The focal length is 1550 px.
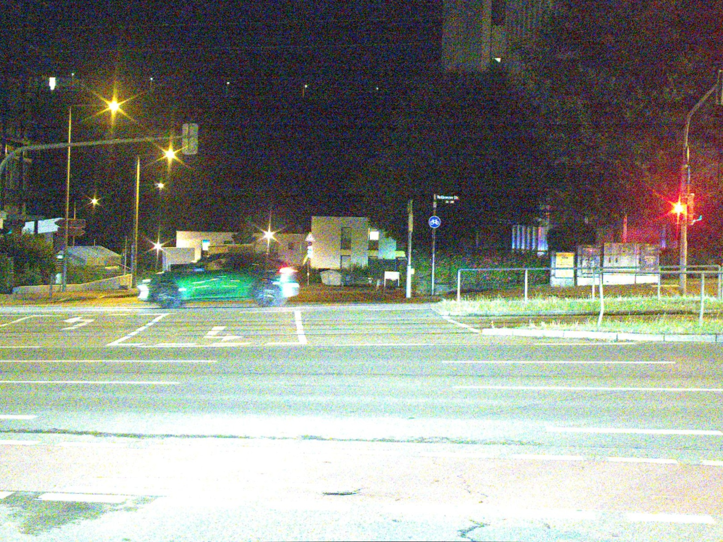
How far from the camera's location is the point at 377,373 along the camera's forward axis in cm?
1872

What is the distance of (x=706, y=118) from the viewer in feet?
170

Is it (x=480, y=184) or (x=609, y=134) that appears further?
(x=480, y=184)

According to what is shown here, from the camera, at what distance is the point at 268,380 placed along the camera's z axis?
58.8 ft

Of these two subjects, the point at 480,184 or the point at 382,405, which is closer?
the point at 382,405

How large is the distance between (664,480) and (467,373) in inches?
319

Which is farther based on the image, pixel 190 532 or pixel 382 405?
pixel 382 405

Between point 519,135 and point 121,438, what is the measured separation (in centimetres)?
4692

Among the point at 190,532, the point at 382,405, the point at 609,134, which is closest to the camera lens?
the point at 190,532

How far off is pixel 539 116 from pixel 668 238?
26.8ft

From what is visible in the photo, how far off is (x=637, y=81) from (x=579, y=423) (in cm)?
5071

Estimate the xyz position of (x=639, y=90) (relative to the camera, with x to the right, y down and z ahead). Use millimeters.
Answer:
(9298, -6029, 51733)

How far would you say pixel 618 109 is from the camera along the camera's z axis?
176ft

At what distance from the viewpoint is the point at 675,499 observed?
9.91 metres

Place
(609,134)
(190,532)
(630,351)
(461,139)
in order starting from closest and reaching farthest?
(190,532)
(630,351)
(609,134)
(461,139)

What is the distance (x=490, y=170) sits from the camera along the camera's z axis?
57.7 meters

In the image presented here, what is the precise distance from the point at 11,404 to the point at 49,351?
786cm

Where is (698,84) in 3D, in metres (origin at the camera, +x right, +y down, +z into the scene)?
(11.27, -6.21, 51.59)

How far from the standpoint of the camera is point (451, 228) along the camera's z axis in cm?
6042

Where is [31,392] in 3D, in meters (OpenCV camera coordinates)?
(-3.45, 1.26, 16.22)

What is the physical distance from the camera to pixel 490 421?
46.7 feet

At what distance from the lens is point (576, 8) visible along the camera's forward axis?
2477 inches

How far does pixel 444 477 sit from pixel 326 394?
18.6 ft
